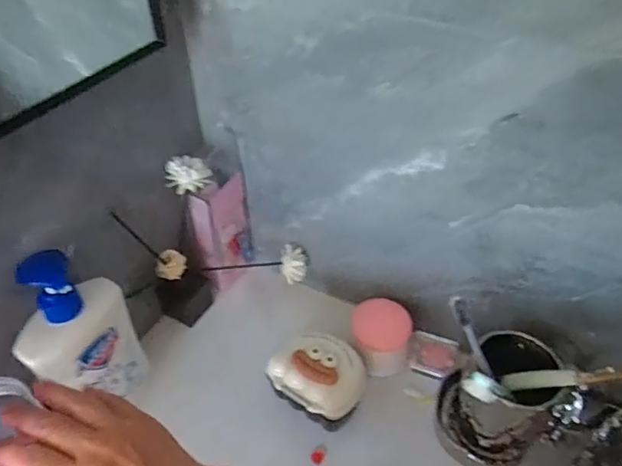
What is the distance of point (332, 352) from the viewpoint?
467mm

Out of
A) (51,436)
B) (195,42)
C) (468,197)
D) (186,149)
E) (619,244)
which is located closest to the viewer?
(51,436)

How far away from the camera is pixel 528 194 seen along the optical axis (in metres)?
0.397

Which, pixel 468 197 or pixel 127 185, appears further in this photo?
pixel 127 185

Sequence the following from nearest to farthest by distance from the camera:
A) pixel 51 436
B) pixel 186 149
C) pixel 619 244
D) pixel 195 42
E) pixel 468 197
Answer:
pixel 51 436 → pixel 619 244 → pixel 468 197 → pixel 195 42 → pixel 186 149

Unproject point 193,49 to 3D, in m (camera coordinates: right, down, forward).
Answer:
(-0.109, -0.171, 0.472)

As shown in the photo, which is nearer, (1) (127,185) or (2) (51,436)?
(2) (51,436)

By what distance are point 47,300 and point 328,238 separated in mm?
274

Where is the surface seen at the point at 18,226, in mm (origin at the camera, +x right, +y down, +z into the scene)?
(-221, -5, 379)

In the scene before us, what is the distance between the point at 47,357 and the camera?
395 millimetres

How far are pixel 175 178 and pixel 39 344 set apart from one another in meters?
0.188

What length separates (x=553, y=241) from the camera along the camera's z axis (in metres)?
0.412

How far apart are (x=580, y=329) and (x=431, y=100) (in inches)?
9.54

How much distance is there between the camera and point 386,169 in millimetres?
448

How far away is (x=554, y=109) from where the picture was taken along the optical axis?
1.124 feet

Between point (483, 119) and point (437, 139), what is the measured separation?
40mm

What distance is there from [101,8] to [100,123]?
146 mm

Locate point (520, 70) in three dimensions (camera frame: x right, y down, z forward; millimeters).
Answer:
(137, -106, 338)

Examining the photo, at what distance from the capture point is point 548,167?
0.373 metres

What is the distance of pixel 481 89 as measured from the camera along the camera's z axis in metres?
0.360

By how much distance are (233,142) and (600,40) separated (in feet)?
1.096

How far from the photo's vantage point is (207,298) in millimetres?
587

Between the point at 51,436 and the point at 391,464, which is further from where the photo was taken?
the point at 391,464
